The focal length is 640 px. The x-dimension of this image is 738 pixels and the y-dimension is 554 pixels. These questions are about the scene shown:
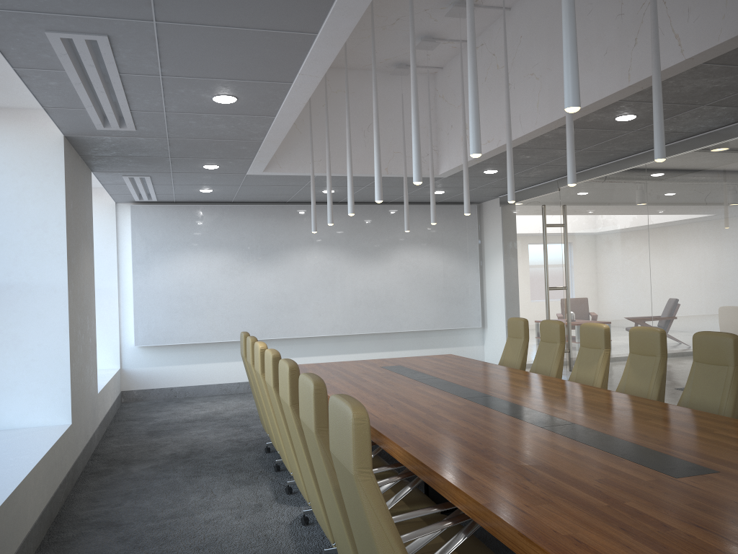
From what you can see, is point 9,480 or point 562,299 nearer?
point 9,480

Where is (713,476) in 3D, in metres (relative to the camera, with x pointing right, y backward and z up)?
(1.66, -3.08, -0.96)

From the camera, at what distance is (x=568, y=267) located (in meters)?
10.1

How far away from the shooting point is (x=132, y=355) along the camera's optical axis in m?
11.3

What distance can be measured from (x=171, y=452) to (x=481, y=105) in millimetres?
5685

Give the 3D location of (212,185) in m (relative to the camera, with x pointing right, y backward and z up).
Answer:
(-2.38, -9.74, 1.40)

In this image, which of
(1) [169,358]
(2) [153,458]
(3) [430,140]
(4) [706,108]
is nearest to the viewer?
(4) [706,108]

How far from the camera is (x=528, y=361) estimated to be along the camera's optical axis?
11.4 meters

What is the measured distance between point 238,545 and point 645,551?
3271mm

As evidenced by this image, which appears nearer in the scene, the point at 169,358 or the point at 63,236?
the point at 63,236

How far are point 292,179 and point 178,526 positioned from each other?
5.56 metres

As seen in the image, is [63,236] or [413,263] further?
[413,263]

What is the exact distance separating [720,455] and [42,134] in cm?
639

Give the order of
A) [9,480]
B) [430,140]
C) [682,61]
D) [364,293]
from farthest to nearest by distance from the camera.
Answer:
[364,293], [430,140], [682,61], [9,480]

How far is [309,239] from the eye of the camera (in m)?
12.0

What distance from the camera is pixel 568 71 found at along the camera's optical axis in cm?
286

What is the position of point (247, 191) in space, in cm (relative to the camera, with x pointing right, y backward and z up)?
(-199, -1049, 140)

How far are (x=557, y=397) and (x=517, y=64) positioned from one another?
12.7ft

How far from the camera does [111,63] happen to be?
4.47 metres

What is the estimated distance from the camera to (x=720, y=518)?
255 centimetres

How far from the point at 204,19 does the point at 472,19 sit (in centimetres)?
161

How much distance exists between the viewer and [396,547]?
8.01ft

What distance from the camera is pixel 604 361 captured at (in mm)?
6468
